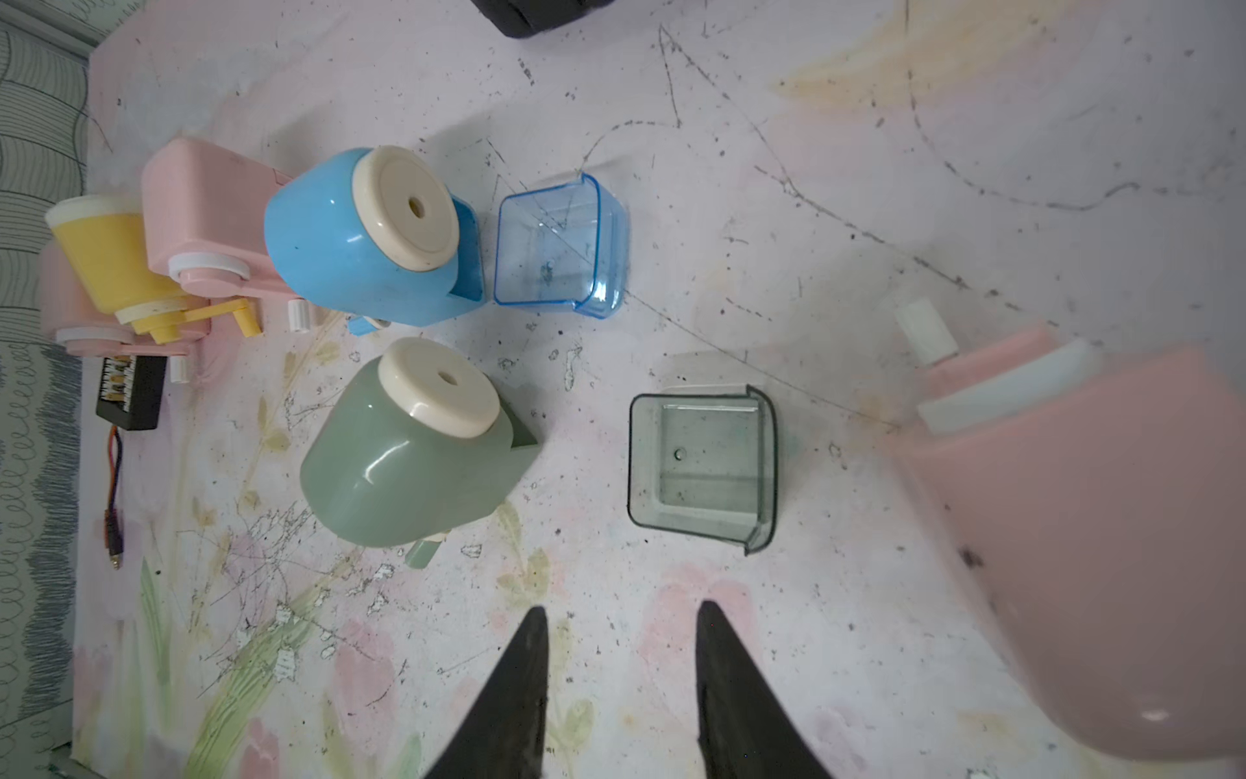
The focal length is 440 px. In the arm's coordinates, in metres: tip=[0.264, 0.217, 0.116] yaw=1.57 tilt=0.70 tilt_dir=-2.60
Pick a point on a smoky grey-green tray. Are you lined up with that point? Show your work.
Smoky grey-green tray: pixel (701, 465)
Spot straight below the gripper: (715, 536)
Offset right in the image: about -0.005 m
Offset up in the image: about 0.028 m
Image right, in the arm's axes = (cos(yaw), sin(yaw)) = (cos(1.57), sin(1.57)) = (0.001, 1.000)
Image up, in the arm's axes = (-sin(yaw), cos(yaw)) = (-1.000, 0.001)
Move = offset right * image right + offset up * image up = -0.005 * (0.001, 1.000) + 0.028 * (-1.000, 0.001) = (-0.028, -0.005) m
Goal = tip + move = (0.264, 0.217) + (-0.028, -0.005) = (0.236, 0.212) m
Distance to move = sqrt((-0.028)^2 + (-0.005)^2) = 0.028 m
Lined up (within 0.02 m)? 0.028 >= 0.02, so no
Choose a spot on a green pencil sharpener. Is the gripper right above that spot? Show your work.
Green pencil sharpener: pixel (405, 451)
Spot straight below the gripper: (715, 536)
Offset right in the image: about -0.094 m
Offset up in the image: about 0.034 m
Image right, in the arm's axes = (cos(yaw), sin(yaw)) = (cos(1.57), sin(1.57)) = (0.001, 1.000)
Image up, in the arm's axes = (-sin(yaw), cos(yaw)) = (-1.000, 0.001)
Move = offset right * image right + offset up * image up = -0.094 * (0.001, 1.000) + 0.034 * (-1.000, 0.001) = (-0.034, -0.094) m
Goal = tip + move = (0.264, 0.217) + (-0.034, -0.094) = (0.230, 0.123) m
Distance to move = sqrt((-0.034)^2 + (-0.094)^2) = 0.100 m
Lined up (within 0.02 m)? 0.100 >= 0.02, so no
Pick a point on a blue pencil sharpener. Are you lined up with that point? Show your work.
Blue pencil sharpener: pixel (365, 244)
Spot straight below the gripper: (715, 536)
Offset right in the image: about -0.122 m
Offset up in the image: about 0.111 m
Image right, in the arm's axes = (cos(yaw), sin(yaw)) = (cos(1.57), sin(1.57)) = (0.001, 1.000)
Image up, in the arm's axes = (-sin(yaw), cos(yaw)) = (-1.000, 0.001)
Move = offset right * image right + offset up * image up = -0.122 * (0.001, 1.000) + 0.111 * (-1.000, 0.001) = (-0.111, -0.122) m
Goal = tip + move = (0.264, 0.217) + (-0.111, -0.122) = (0.153, 0.095) m
Distance to move = sqrt((-0.111)^2 + (-0.122)^2) = 0.165 m
Lined up (within 0.02 m)? 0.165 >= 0.02, so no
